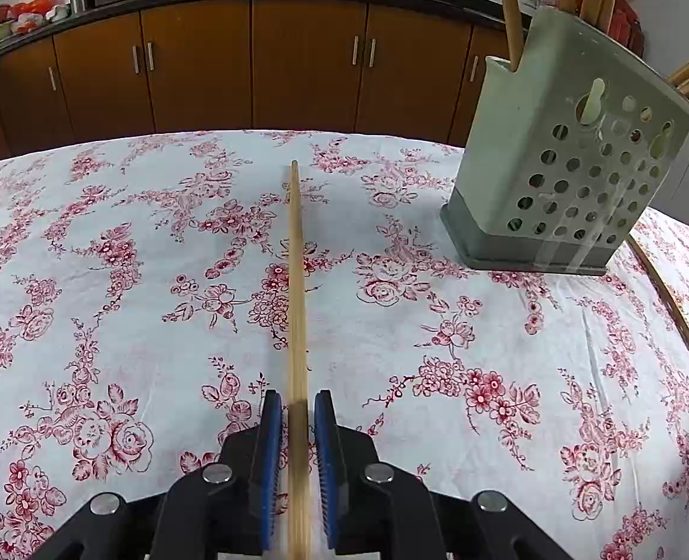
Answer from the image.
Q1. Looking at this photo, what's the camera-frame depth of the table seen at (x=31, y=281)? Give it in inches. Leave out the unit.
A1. 5.7

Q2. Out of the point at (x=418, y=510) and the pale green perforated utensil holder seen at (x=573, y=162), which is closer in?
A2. point at (x=418, y=510)

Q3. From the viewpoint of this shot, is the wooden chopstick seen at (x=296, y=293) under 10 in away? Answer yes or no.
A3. yes

